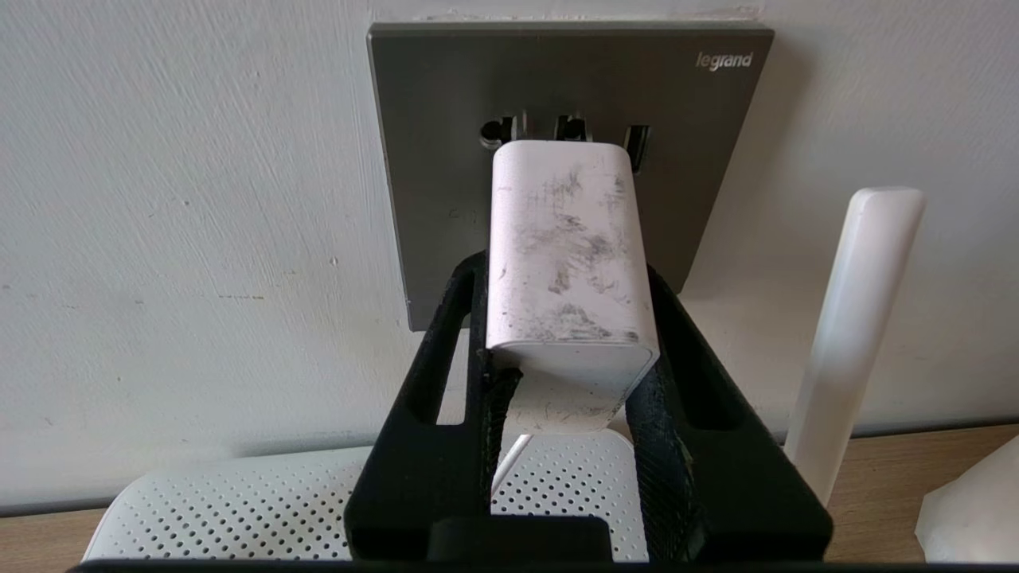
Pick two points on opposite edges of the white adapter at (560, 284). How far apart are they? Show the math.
Actual size ~ 3.0 cm
Opposite edges: (488, 295), (646, 272)
Apparent size = sqrt((646 - 488)**2 + (295 - 272)**2) = 160 px
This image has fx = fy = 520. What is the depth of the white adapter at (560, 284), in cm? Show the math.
Depth = focal length * actual size / apparent size = 520 * 3.0 / 160 = 9.8 cm
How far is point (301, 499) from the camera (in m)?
0.198
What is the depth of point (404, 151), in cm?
12.4
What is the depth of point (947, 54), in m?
0.131
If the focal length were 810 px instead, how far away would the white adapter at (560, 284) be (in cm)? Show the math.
Depth = focal length * actual size / apparent size = 810 * 3.0 / 160 = 15.2 cm
